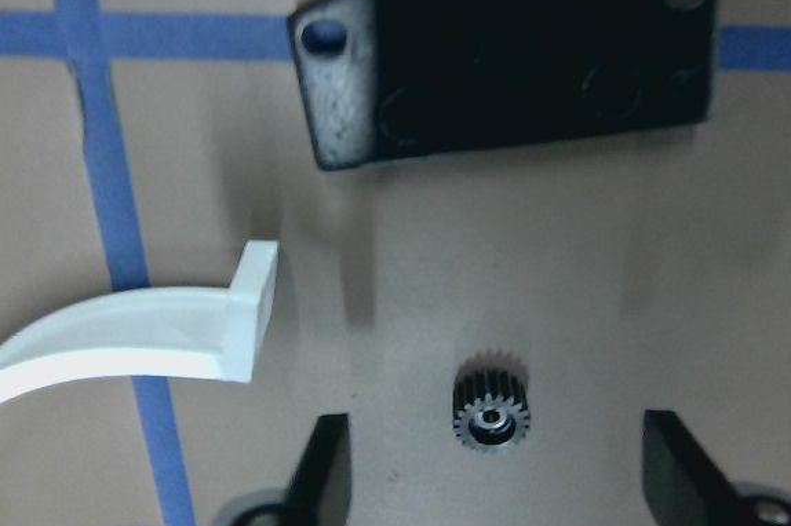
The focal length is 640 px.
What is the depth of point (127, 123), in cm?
14.8
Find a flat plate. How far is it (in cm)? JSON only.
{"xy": [503, 48], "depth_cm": 13.4}
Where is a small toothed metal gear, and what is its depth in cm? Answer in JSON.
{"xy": [492, 401], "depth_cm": 17.4}
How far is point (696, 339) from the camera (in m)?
0.178
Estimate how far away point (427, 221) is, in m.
0.161
